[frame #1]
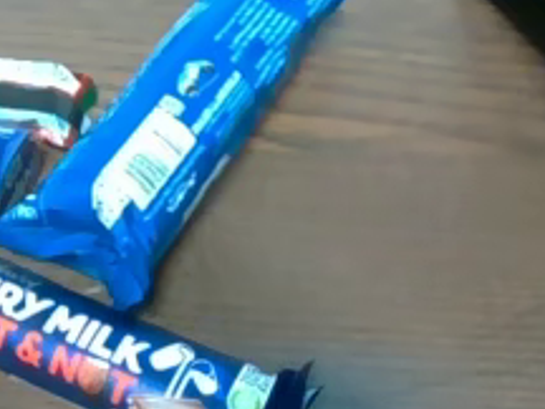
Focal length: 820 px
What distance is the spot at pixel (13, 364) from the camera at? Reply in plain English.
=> Roughly 23.4 centimetres from the viewpoint.
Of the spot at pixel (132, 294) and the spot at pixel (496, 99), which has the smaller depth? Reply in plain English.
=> That would be the spot at pixel (132, 294).
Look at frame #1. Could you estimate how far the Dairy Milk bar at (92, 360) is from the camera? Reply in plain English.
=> Close to 22.9 centimetres.
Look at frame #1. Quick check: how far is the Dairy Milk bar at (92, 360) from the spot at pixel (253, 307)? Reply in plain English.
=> Looks like 6.1 centimetres.
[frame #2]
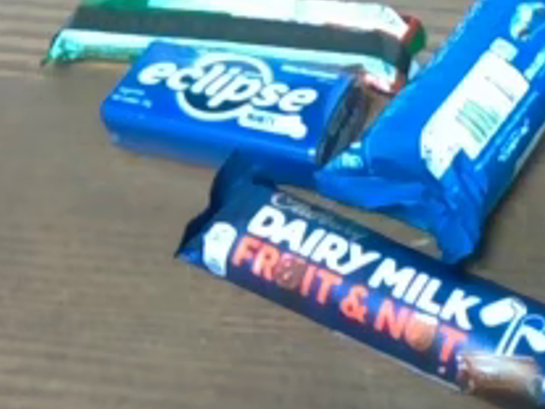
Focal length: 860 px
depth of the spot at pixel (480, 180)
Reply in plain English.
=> About 23.9 centimetres.
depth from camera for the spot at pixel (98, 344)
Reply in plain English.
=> Somewhere near 27.0 centimetres.
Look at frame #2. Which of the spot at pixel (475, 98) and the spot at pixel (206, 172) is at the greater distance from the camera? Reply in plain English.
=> The spot at pixel (206, 172), by depth.
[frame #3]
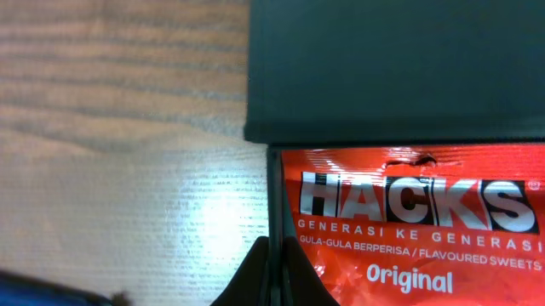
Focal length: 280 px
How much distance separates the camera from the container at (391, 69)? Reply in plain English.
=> Depth: 13.4 centimetres.
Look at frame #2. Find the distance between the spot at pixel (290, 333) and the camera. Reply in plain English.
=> Approximately 25.8 centimetres.
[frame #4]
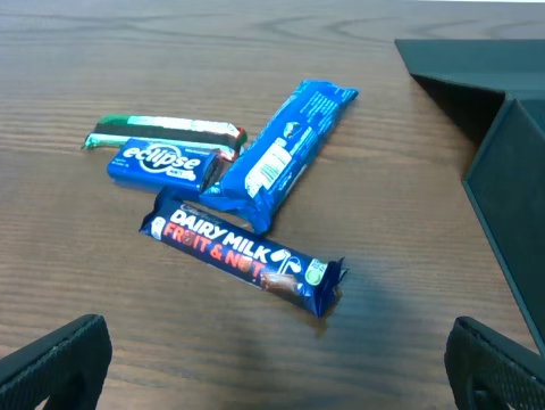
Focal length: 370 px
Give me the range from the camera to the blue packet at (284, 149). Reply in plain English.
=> Somewhere near 26.3 centimetres.
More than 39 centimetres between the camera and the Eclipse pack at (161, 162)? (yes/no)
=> no
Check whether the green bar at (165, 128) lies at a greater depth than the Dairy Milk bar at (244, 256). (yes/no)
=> yes
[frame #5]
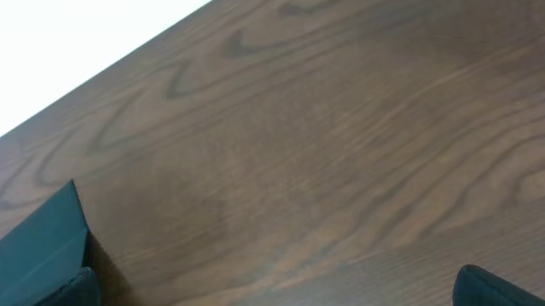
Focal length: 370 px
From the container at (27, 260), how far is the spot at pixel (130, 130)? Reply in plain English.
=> Approximately 22.7 centimetres.
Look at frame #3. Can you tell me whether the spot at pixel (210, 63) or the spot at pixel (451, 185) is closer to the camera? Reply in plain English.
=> Going with the spot at pixel (451, 185).
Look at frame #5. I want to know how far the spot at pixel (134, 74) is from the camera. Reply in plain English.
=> That's 48.5 centimetres.
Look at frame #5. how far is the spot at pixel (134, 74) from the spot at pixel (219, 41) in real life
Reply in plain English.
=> They're about 12.9 centimetres apart.
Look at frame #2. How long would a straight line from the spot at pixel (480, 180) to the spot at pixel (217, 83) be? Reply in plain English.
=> Just about 10.2 centimetres.
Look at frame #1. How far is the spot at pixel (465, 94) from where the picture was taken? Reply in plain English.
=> About 35.4 centimetres.
